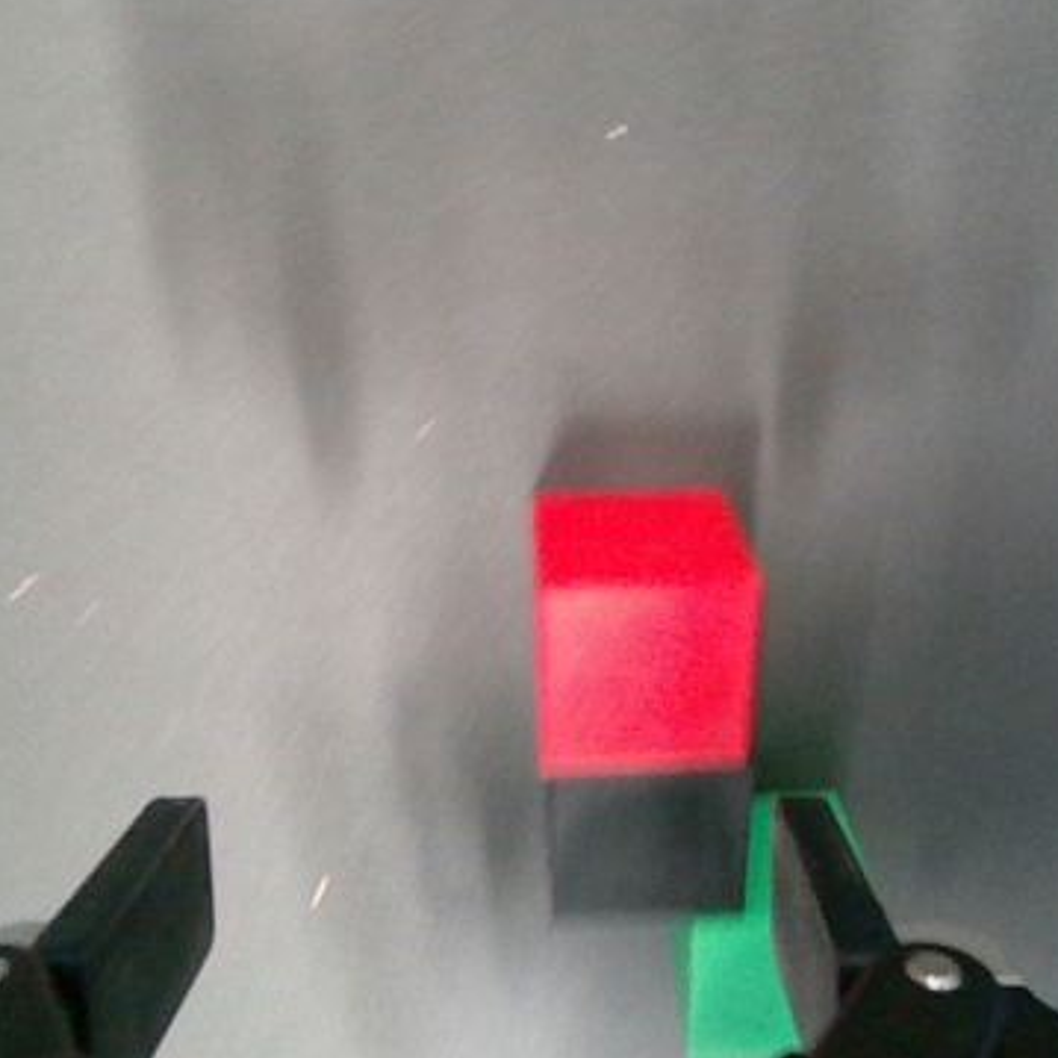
i wonder if the red cube is wider than 1 cm Answer: Yes
Measure the red cube for me, longest side. Roughly is fine. Tell me briefly. Answer: Around 5 cm, longest side.
So how far away from us is the red cube in this picture? Roughly is fine. Answer in a sentence. Answer: The depth is 17 cm.
